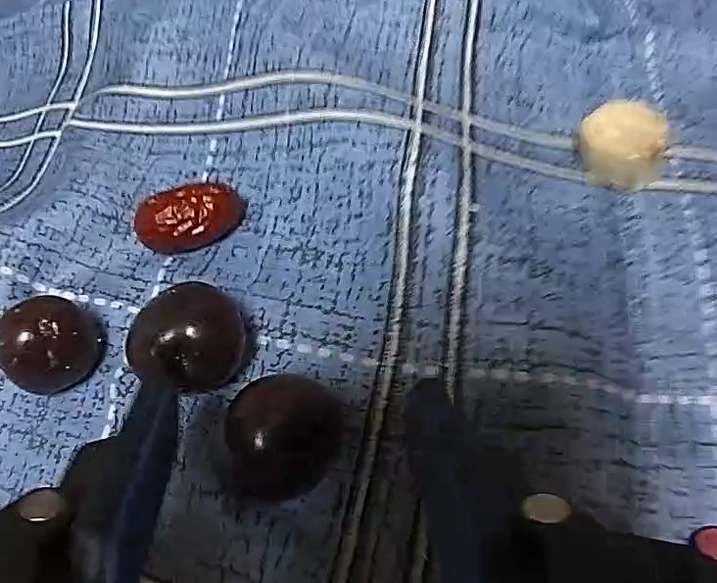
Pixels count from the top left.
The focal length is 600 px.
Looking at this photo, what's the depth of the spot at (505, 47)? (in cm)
Roughly 20.2 cm.
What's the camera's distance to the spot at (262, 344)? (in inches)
Roughly 6.0 in.
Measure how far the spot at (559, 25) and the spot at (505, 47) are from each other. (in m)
Roughly 0.029 m.
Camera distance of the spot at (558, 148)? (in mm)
Roughly 179 mm.
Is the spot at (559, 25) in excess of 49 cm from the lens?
Nope.
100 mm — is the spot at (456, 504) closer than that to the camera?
Yep.
